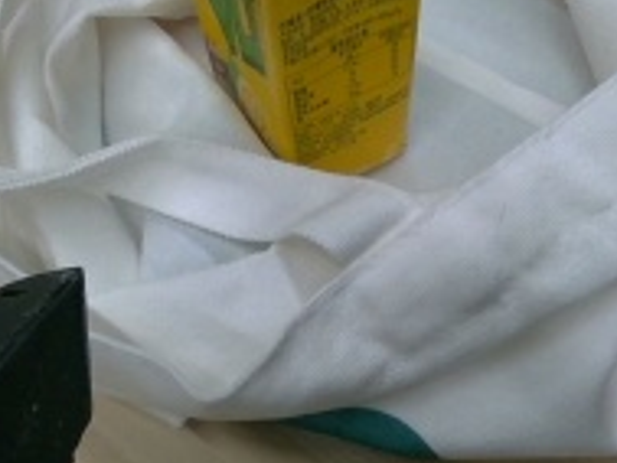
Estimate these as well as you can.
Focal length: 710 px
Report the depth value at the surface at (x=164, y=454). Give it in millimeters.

I'd estimate 182 mm.

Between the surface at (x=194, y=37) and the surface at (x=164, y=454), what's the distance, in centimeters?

Around 14.4 cm, point to point.

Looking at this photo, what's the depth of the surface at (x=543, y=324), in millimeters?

Roughly 162 mm.

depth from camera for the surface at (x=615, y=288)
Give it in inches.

6.4 in, roughly.

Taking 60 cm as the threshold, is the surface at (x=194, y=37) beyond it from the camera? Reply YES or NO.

NO

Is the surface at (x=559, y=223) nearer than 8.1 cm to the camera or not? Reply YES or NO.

NO

